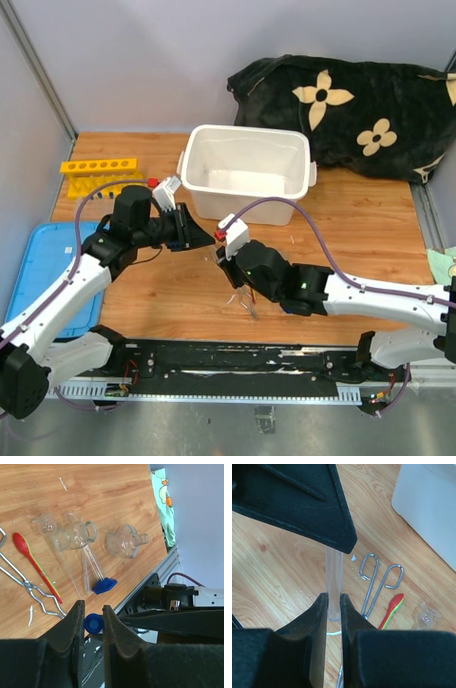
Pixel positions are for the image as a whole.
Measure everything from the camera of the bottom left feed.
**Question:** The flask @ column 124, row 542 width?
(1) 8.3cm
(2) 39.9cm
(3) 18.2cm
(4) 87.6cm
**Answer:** (1)

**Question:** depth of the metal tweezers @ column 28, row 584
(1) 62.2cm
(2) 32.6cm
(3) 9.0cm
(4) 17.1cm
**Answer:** (2)

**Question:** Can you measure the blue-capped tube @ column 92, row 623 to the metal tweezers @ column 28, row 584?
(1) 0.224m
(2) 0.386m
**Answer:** (1)

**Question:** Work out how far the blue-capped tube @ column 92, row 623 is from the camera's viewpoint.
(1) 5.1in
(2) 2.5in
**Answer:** (1)

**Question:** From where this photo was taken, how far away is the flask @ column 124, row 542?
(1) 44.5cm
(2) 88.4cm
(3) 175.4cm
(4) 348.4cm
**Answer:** (1)

